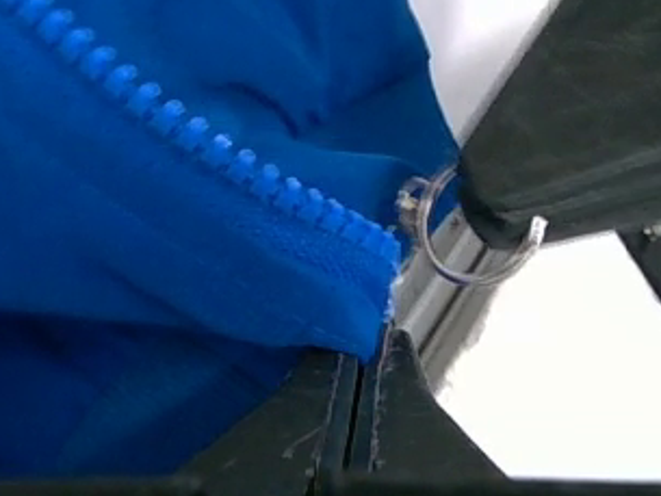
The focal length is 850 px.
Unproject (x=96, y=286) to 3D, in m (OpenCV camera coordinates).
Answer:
(-0.037, 0.006, 0.140)

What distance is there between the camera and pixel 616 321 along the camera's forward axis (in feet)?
1.13

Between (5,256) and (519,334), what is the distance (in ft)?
0.66

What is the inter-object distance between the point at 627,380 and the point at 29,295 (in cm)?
26.4

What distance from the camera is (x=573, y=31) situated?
0.417 feet

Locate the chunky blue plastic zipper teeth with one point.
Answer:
(79, 59)

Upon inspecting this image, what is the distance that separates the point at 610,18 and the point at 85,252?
0.292 feet

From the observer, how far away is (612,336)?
0.34m

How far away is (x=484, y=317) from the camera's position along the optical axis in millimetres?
290

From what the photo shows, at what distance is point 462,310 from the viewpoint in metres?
0.28

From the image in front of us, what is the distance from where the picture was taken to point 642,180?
0.395 feet

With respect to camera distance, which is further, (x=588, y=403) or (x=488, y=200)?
(x=588, y=403)

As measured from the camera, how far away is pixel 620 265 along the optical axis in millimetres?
357

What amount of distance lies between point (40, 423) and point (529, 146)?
10.0 centimetres

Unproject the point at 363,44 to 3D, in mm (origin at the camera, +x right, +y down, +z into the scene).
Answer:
(10, -60, 252)

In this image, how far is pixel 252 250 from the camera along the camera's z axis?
0.407 ft

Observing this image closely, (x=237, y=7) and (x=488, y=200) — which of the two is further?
(x=237, y=7)

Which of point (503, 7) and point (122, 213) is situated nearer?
point (122, 213)
